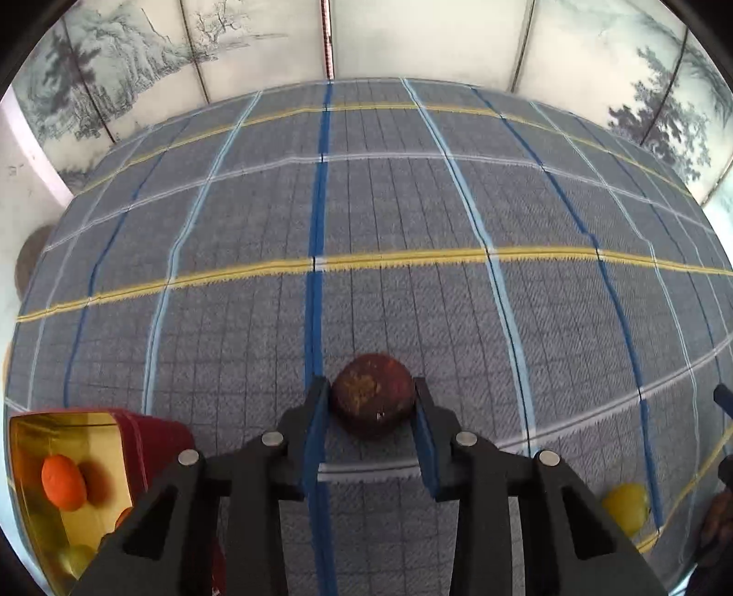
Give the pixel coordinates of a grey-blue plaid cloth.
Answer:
(389, 206)

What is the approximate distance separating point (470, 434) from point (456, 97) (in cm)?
38.5

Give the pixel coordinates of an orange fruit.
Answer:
[63, 482]

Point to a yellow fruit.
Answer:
(626, 508)

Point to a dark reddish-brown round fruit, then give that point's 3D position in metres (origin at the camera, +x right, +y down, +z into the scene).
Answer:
(372, 394), at (0.002, 0.037, 0.105)

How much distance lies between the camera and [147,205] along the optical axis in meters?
0.199

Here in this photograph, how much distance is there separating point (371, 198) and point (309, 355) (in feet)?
0.370

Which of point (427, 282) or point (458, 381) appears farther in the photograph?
point (427, 282)

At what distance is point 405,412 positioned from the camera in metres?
0.104

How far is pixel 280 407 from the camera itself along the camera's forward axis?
122mm

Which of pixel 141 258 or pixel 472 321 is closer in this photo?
pixel 472 321

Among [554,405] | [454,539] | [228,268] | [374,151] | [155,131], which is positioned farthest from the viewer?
[155,131]

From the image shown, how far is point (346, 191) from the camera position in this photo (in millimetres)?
190

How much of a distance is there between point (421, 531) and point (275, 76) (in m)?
0.921

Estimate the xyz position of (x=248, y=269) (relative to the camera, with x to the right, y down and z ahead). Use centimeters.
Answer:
(-7.0, -1.8, 15.9)

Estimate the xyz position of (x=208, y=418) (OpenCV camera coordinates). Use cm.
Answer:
(-8.0, 6.0, 11.8)

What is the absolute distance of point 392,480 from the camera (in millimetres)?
106

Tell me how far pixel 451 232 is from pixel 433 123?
0.516 ft

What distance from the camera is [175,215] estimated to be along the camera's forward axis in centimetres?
18.7

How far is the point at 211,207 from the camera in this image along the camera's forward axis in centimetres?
18.9

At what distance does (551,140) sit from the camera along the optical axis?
9.98 inches
